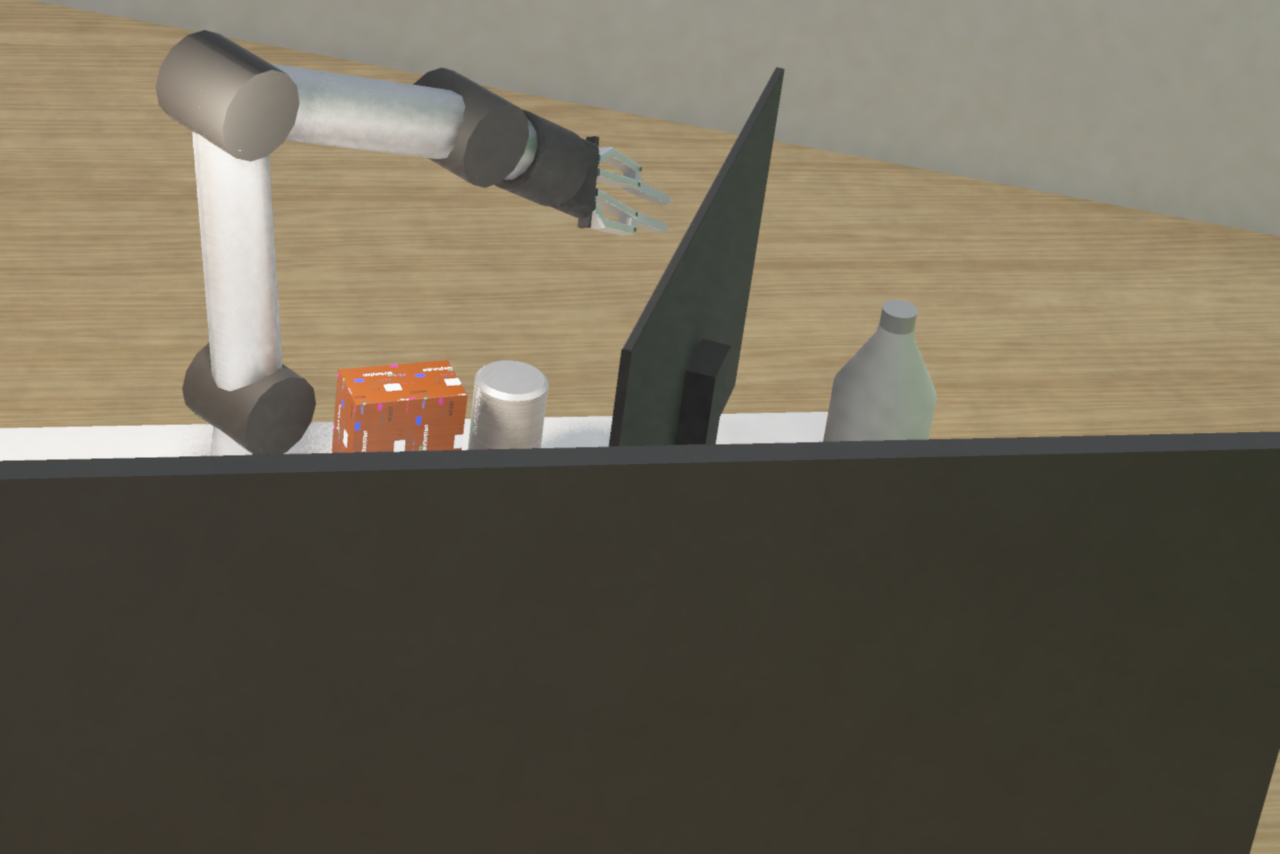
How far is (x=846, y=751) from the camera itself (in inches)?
79.95

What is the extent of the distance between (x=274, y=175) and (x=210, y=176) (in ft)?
8.226

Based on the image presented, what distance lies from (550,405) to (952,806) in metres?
2.444

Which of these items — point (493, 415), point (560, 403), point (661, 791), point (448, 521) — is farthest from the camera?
point (560, 403)

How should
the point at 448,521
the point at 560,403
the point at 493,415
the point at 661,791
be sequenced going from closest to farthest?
the point at 448,521, the point at 661,791, the point at 493,415, the point at 560,403

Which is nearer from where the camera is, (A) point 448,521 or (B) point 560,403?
(A) point 448,521

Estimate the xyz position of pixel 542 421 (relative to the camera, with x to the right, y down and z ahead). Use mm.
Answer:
(-87, -5, 2768)

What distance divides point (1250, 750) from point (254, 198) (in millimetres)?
926

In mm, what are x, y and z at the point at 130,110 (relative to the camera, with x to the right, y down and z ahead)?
(-845, -525, 5112)

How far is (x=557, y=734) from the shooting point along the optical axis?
196.8 centimetres

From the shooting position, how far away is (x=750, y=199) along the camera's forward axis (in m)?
2.636

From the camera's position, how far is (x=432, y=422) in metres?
2.641

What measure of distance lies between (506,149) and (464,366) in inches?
73.12

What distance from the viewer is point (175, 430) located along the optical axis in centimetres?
284.2

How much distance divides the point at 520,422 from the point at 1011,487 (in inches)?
34.41

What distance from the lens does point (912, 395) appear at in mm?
2563

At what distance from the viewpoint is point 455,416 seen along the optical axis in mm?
2646

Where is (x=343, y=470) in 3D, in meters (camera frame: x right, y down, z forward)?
(-0.175, 0.026, 1.823)

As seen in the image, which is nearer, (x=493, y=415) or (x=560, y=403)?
(x=493, y=415)

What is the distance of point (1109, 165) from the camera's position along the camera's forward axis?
205.01 inches

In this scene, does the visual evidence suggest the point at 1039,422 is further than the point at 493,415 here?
Yes

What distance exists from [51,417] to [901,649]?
2.515 meters

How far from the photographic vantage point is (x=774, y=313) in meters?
4.789
